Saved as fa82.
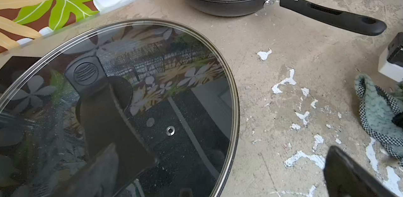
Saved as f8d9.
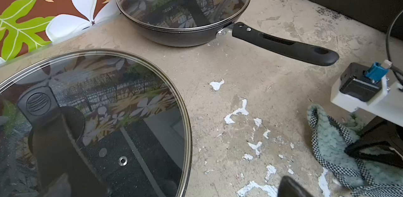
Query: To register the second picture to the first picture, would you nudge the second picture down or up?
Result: up
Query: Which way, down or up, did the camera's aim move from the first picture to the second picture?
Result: up
